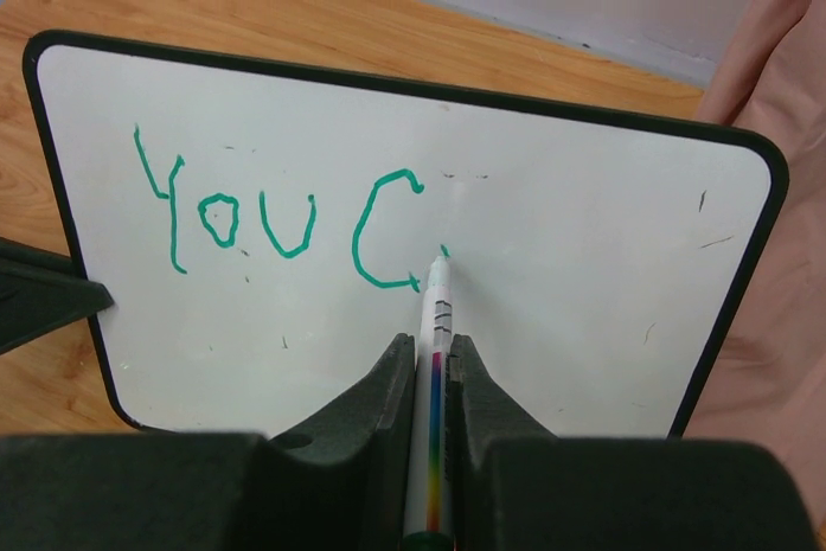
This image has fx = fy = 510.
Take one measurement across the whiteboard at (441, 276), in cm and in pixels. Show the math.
Actual size ≈ 29.7 cm
Opposite edges: (64, 223), (730, 318)
Size in the image = √((730 - 64)² + (318 - 223)²) = 673 px
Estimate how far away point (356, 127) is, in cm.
19.5
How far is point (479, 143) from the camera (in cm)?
18.9
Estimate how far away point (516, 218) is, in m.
0.198
